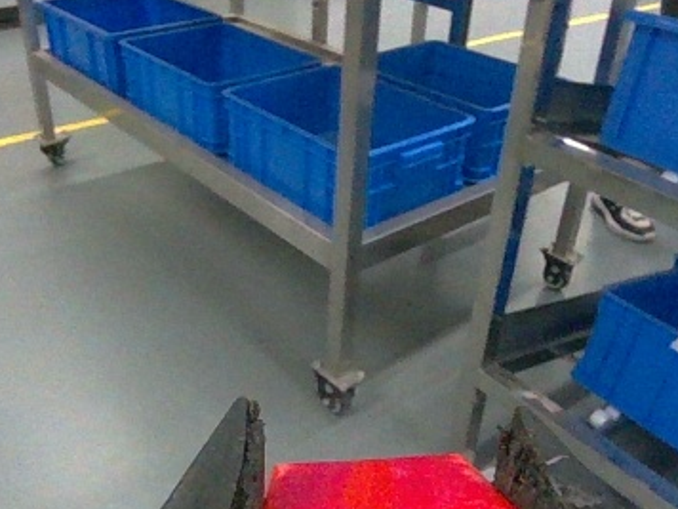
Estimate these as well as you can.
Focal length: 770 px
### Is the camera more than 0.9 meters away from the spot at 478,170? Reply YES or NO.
YES

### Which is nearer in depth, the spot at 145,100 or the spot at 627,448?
spot at 627,448

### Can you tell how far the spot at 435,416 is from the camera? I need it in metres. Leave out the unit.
1.58

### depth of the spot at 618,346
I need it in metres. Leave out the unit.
1.21

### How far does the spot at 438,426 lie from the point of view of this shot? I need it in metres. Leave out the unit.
1.56

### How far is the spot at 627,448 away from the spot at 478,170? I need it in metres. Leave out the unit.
0.63

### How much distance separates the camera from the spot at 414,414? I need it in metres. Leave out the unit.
1.58

